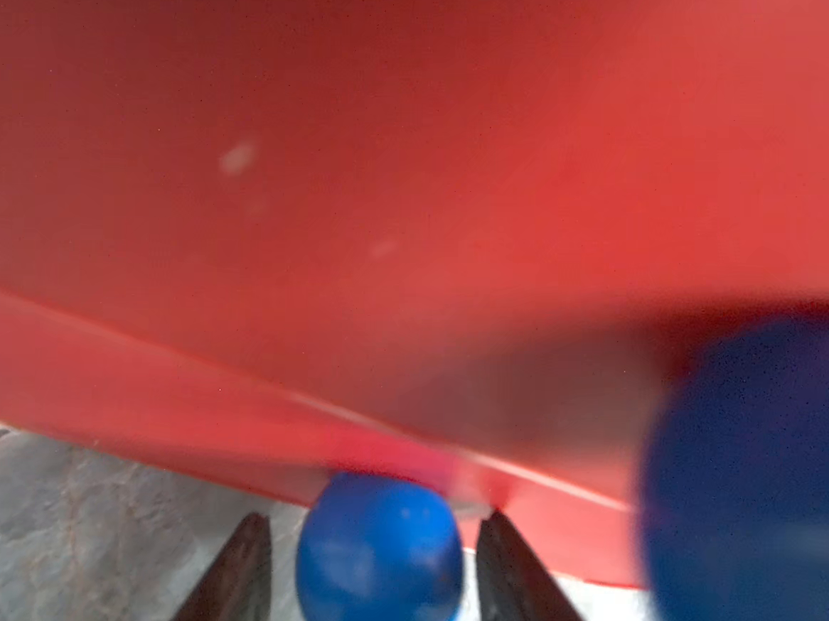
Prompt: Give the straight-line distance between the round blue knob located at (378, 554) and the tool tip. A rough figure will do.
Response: About 2cm.

